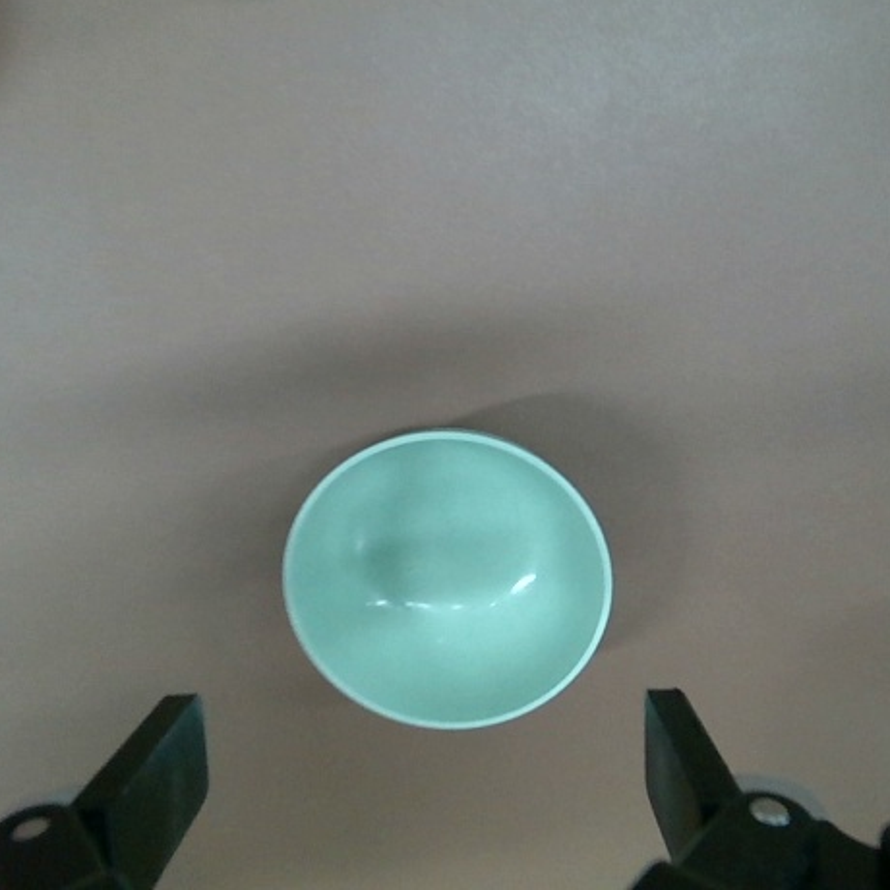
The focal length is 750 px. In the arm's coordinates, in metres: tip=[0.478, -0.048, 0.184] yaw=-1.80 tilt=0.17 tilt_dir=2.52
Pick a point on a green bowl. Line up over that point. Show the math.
Green bowl: pixel (447, 560)
Spot straight below the gripper: (472, 456)
Gap right in the picture ≈ -0.013 m
Gap up in the picture ≈ -0.054 m
Picture right, in the arm's axes = (cos(yaw), sin(yaw)) = (cos(-1.80), sin(-1.80)) = (-0.227, -0.974)
Picture up, in the arm's axes = (-sin(yaw), cos(yaw)) = (0.974, -0.227)
Move = gap right × picture right + gap up × picture up = -0.013 × (-0.227, -0.974) + (-0.054) × (0.974, -0.227) = (-0.050, 0.025) m
Target = tip + move = (0.478, -0.048) + (-0.050, 0.025) = (0.428, -0.023) m
Distance to move = √((-0.050)² + 0.025²) = 0.056 m
Lined up before moving (within 0.02 m)? 0.056 ≥ 0.02, so no
